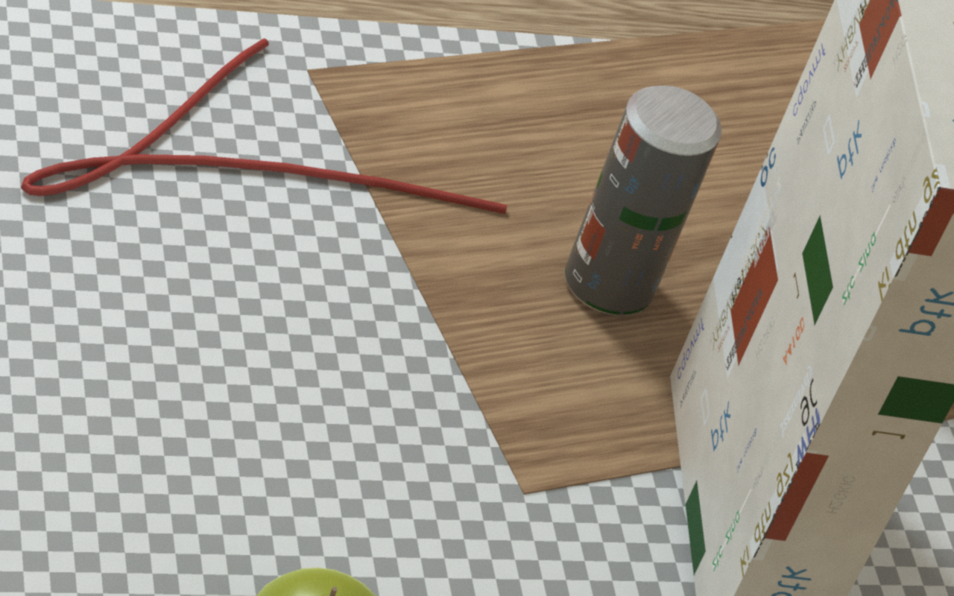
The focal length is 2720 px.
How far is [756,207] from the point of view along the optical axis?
4.558 ft

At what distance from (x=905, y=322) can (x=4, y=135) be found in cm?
55.7

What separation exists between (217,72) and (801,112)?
39.5 centimetres

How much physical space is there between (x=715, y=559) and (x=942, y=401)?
7.23 inches

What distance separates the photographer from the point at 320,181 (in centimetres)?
154.5

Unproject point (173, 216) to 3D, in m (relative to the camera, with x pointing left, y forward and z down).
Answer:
(0.167, 1.497, -0.045)

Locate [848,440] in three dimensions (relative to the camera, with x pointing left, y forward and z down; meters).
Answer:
(-0.171, 1.254, 0.066)

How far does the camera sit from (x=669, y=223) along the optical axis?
1.473 m

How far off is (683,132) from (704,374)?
129 mm

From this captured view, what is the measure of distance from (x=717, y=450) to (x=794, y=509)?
0.113 meters

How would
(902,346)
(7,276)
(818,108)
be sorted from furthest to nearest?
(7,276)
(818,108)
(902,346)

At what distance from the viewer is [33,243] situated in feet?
4.780

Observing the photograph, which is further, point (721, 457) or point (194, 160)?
point (194, 160)

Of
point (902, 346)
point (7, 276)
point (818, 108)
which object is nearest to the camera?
point (902, 346)

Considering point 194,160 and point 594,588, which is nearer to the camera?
point 594,588

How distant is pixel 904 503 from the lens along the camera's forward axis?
4.858 ft

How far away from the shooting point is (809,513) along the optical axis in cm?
129.1

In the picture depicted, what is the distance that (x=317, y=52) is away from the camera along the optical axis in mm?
1622

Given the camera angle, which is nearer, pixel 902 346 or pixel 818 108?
pixel 902 346

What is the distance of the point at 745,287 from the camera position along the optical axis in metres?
1.388

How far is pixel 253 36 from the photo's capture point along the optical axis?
1.618 meters

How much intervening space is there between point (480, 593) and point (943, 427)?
318mm

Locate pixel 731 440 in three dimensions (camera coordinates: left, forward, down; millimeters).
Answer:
(-129, 1374, 72)
